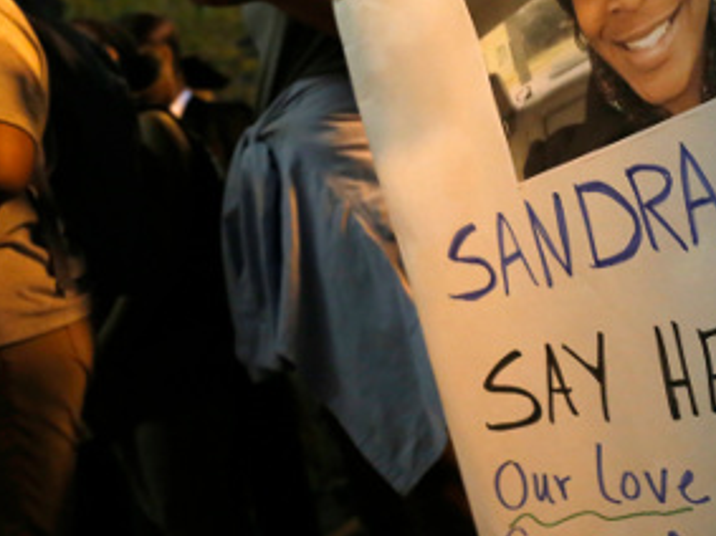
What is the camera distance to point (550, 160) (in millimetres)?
1277

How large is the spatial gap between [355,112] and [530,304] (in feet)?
2.29

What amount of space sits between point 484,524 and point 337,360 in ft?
1.42

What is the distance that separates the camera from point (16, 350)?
1832 mm

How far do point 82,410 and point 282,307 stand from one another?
47cm

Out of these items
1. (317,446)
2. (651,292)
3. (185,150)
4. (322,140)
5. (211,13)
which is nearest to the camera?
(651,292)

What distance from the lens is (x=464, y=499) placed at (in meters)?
1.80

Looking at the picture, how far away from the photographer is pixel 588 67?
1.20m

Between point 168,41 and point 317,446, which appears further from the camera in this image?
point 317,446

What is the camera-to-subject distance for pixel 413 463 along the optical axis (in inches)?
66.5

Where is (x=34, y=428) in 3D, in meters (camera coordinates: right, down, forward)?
(-0.57, 0.28, 1.83)

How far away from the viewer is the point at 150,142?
8.58 ft

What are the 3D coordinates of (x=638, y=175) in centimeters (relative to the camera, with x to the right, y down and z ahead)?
(32, -11, 116)

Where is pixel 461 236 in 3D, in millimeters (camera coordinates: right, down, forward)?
(145, -45, 1432)

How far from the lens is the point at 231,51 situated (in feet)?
64.6

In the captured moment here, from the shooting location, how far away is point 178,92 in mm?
3825

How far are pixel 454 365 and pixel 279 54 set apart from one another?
856mm

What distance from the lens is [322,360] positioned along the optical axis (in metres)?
1.81

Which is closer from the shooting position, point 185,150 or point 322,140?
point 322,140

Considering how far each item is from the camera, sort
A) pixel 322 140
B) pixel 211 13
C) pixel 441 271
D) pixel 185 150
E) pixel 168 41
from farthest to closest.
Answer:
pixel 211 13, pixel 168 41, pixel 185 150, pixel 322 140, pixel 441 271

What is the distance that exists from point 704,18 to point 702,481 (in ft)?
1.68

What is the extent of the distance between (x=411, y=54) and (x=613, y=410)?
0.58 meters

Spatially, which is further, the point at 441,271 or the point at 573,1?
the point at 441,271
